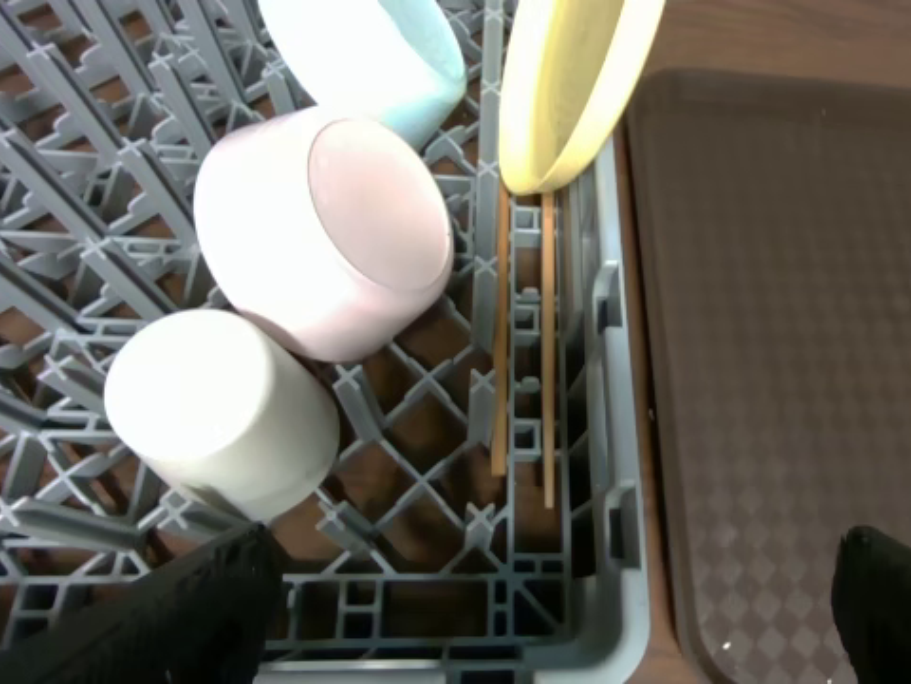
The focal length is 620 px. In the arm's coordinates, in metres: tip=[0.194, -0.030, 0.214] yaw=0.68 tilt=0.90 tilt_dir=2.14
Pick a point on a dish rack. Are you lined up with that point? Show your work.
Dish rack: at (458, 586)
Spot straight below the gripper: (484, 608)
Error right in the picture ≈ -0.012 m
Error up in the picture ≈ 0.010 m
Picture right, in the arm's axes = (cos(yaw), sin(yaw)) = (cos(0.68), sin(0.68)) = (0.778, 0.629)
Picture up, in the arm's axes = (-sin(yaw), cos(yaw)) = (-0.629, 0.778)
Move = error right · picture right + error up · picture up = -0.012 · (0.778, 0.629) + 0.010 · (-0.629, 0.778) = (-0.016, 0.000) m
Target = tip + move = (0.194, -0.030) + (-0.016, 0.000) = (0.178, -0.030) m
Length of the move = √((-0.016)² + 0.000²) = 0.016 m
Lined up (within 0.02 m)? 0.016 < 0.02, so yes
